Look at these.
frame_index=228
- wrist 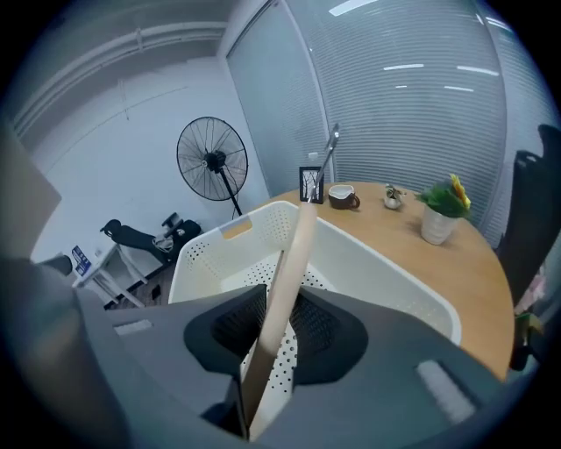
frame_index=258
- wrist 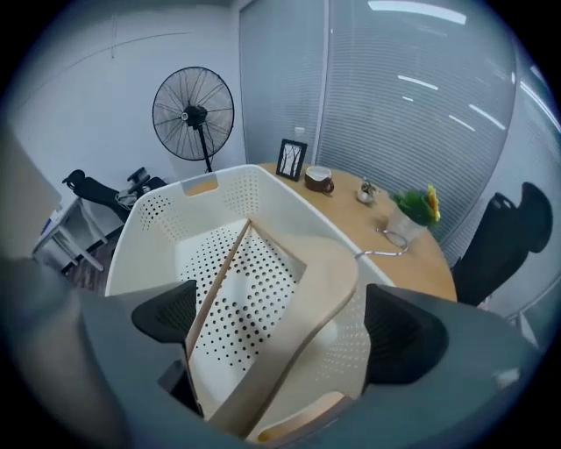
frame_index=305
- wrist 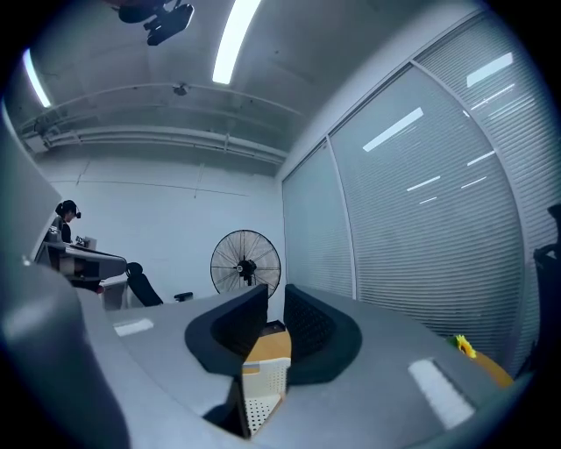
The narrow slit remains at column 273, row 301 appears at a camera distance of 65.4 in.
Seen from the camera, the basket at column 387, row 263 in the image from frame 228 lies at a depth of 4.4 in.
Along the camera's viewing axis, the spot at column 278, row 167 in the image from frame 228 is 55.4 in out.
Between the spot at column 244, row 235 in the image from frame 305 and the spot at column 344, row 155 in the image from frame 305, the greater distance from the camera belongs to the spot at column 244, row 235 in the image from frame 305.
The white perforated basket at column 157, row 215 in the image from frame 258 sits 8.1 in from the camera.
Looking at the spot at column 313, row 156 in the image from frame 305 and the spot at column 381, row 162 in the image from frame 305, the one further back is the spot at column 313, row 156 in the image from frame 305.
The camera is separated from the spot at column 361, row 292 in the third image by 31.4 in.
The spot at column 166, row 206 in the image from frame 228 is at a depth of 52.2 in.
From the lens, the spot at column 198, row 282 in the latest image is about 57.4 in away.
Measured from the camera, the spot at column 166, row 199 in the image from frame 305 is 59.7 in away.
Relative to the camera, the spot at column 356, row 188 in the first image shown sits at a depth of 22.7 in.
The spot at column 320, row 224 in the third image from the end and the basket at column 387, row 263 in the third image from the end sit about 4.3 in from each other.
